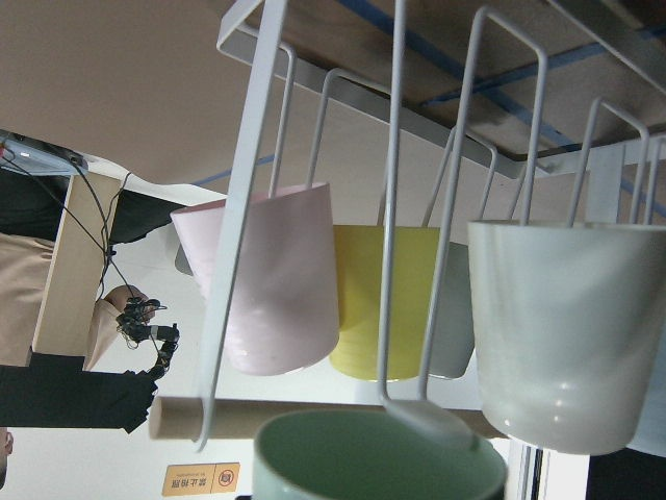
From the viewpoint of this photo, point column 39, row 21 is 254 millimeters away.
From the viewpoint of this photo, point column 585, row 425 is 163 millimeters away.
From the viewpoint of this photo, point column 120, row 415 is 1099 millimeters away.
From the viewpoint of this photo, point column 244, row 70 is 274 millimeters away.
From the viewpoint of this photo, point column 276, row 254 is 200 millimeters away.
From the viewpoint of this photo, point column 356, row 265 is 243 millimeters away.
In this image, the depth of point column 262, row 128 is roughly 165 millimeters.
